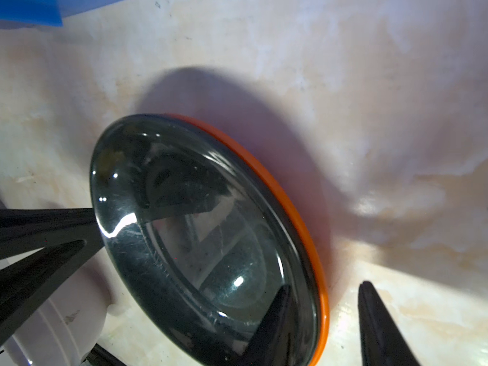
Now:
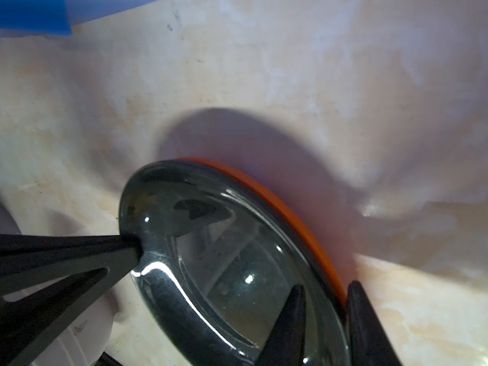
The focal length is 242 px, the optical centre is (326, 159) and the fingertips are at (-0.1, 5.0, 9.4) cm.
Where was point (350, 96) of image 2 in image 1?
[336, 68]
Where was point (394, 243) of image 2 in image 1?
[382, 220]
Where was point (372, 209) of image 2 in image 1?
[359, 186]
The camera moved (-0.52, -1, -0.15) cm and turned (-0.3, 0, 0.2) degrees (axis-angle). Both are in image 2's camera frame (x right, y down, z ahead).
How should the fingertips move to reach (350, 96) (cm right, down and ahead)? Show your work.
In image 1: (336, 68)
Lens distortion: small
Without the rotation = (336, 68) rotated by (0.3, 0, -0.2) degrees = (336, 67)
Parallax in y = 67 - 96 = -29 px
Pixels from centre = 67 - 159 = -92 px
Depth = (focal length * move down - pixels from centre * move ahead) / parallax = (242 * (-1) - (-92) * (-0.15)) / (-29) = (-242 - 13.8) / (-29) = -255.8 / (-29) = 8.8 cm
Right of the camera: about 0.9 cm
Down from the camera: about -2.1 cm
From the fingertips = (right, down, depth) - fingertips = (0.9, -2.1, 8.8) - (-0.1, 5.0, 9.4) = (1.0, -7.1, -0.6) cm
Is that point where the fingertips would close? no
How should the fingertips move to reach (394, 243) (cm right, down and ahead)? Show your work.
In image 1: (382, 220)
Lens distortion: small, but non-square pixels can throw off triangulation
Depth: about 10.2 cm
Right of the camera: about 2.9 cm
Down from the camera: about 3.3 cm
From the fingertips = (right, down, depth) - fingertips = (2.9, 3.3, 10.2) - (-0.1, 5.0, 9.4) = (3.0, -1.7, 0.8) cm
Is that point where the fingertips would close? maybe
